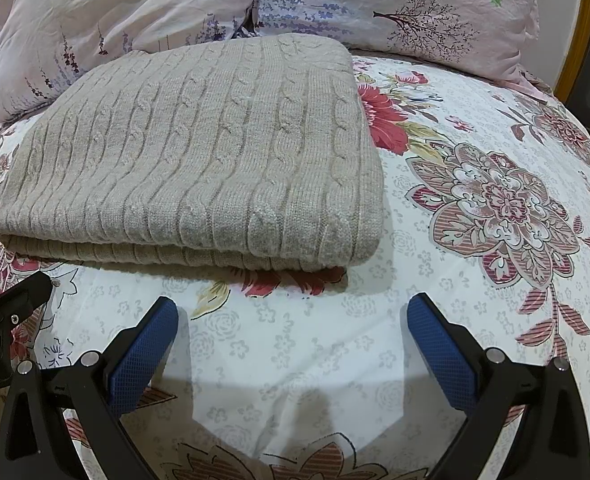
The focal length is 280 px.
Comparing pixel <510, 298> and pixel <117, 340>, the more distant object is pixel <510, 298>.
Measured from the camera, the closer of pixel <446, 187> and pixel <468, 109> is pixel <446, 187>.
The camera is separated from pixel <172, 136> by 12.4 cm.
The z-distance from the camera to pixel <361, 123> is 12.2 cm.
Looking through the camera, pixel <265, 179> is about 10.5 cm away.
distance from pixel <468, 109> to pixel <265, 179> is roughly 24.6 cm
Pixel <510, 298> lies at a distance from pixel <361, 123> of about 11.9 cm.
